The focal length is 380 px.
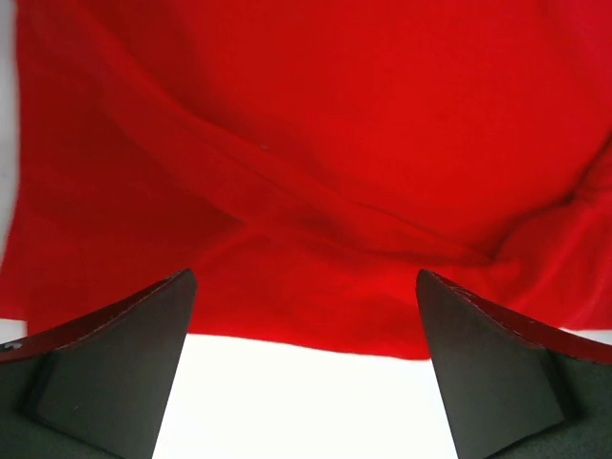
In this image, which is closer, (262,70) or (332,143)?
(262,70)

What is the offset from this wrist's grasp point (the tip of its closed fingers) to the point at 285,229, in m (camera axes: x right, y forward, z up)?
(-0.010, 0.041, 0.020)

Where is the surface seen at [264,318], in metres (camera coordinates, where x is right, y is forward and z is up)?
(-0.023, 0.200, -0.044)

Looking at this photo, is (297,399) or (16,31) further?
(297,399)

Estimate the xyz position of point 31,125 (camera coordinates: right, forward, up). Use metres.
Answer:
(-0.106, 0.142, 0.042)

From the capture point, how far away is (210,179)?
173mm

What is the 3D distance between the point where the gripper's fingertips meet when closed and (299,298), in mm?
57

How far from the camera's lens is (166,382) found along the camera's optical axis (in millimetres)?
121

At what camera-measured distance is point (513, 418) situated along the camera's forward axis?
80 millimetres

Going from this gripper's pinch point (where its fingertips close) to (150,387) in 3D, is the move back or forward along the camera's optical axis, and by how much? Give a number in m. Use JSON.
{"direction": "back", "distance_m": 0.040}

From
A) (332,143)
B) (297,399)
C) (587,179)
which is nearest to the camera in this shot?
(332,143)

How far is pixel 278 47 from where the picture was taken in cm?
16.8

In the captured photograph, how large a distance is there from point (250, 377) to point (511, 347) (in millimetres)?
161

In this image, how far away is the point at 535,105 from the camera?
23.9 cm

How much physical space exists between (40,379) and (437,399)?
0.28 meters

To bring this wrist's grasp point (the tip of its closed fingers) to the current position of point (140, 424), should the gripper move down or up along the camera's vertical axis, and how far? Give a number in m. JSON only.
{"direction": "down", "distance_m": 0.035}

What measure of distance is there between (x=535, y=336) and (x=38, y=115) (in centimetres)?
17.9

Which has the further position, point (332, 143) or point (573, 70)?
point (573, 70)

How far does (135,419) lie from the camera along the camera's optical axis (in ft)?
0.33

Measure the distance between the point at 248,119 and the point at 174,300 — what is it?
8.9 centimetres

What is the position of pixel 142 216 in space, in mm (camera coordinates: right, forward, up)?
(-74, 166, 8)

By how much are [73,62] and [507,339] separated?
0.17 metres

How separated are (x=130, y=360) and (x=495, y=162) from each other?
0.762 feet

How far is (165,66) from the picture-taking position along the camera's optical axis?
0.505ft

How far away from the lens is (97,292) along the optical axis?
165 mm

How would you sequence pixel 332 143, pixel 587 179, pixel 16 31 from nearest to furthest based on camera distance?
pixel 16 31 < pixel 332 143 < pixel 587 179

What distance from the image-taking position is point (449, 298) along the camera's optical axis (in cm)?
11.5
